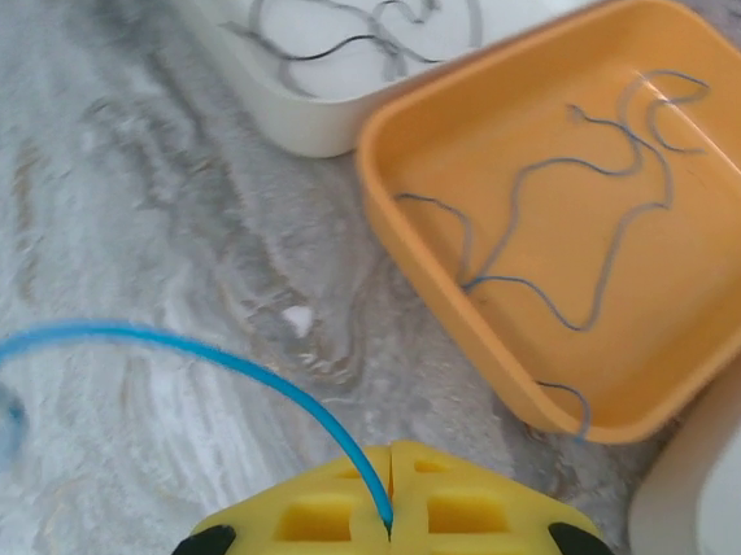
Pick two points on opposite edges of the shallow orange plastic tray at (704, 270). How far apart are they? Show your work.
Real size ≈ 25.2 cm
Edge pixels: (493, 52), (731, 358)
Apparent size = √((731 - 493)² + (358 - 52)²) = 388 px
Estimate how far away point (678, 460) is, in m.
0.29
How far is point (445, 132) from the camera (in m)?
0.38
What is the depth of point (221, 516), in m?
0.07
